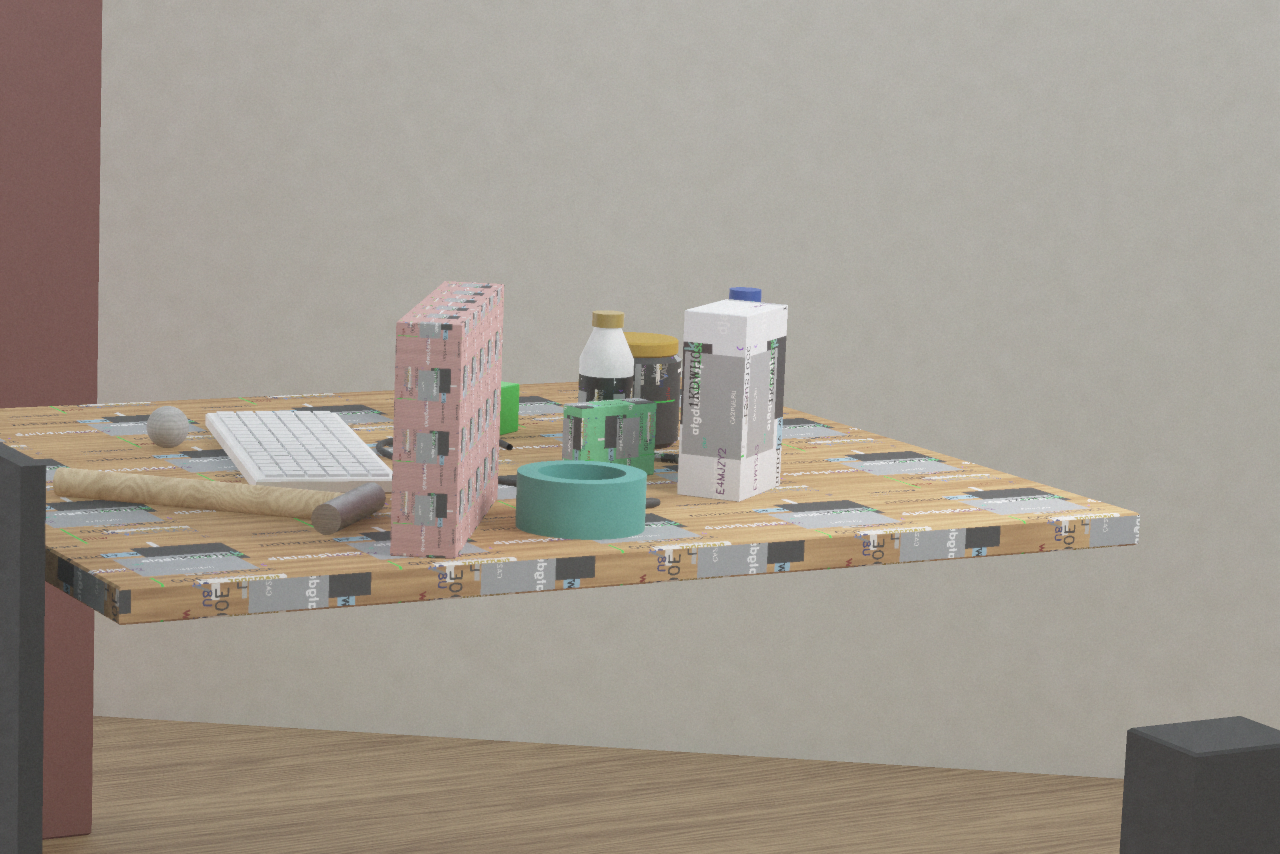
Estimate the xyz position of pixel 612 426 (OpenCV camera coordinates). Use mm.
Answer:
(-25, 0, 3230)

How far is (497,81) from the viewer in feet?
18.394

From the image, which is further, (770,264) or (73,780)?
(770,264)

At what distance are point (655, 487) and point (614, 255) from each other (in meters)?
2.451

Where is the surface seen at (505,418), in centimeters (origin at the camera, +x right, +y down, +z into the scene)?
(-13.2, -0.8, 345.5)

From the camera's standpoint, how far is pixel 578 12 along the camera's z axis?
5577 mm

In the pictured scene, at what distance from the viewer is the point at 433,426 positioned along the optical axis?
283.7 cm

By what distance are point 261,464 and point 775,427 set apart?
0.469 m

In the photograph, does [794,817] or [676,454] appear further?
[794,817]

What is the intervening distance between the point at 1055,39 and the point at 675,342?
7.409 feet

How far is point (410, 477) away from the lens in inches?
112.02

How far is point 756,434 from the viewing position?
317.1cm

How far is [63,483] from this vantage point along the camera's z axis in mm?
3038

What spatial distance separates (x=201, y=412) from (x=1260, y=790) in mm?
1431

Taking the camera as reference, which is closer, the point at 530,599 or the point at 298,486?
the point at 298,486

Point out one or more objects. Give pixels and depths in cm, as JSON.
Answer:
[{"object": "box", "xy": [732, 399], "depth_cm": 313.8}, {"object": "ball", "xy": [167, 427], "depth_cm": 328.9}]

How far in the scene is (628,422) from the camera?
3.241 metres

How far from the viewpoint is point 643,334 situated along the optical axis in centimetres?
344.2
